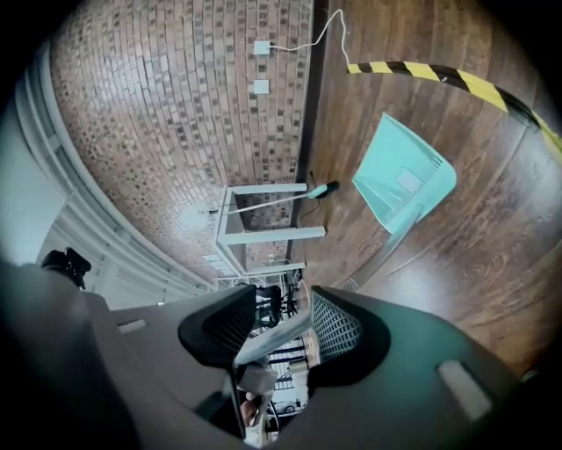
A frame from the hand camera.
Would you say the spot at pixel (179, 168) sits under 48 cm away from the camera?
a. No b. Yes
a.
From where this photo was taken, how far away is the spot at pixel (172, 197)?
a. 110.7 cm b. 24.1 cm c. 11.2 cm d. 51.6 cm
a.
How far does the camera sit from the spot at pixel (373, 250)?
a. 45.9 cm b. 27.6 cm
a.
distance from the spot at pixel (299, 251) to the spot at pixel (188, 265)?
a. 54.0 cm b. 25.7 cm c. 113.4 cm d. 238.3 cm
d.
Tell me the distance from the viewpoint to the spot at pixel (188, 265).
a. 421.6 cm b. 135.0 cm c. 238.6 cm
c.
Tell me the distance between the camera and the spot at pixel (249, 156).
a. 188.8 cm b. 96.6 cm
b.
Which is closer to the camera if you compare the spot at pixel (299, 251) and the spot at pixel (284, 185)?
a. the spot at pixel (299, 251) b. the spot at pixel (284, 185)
b.
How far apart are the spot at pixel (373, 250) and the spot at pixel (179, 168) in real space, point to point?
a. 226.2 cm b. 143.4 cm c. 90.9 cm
b.
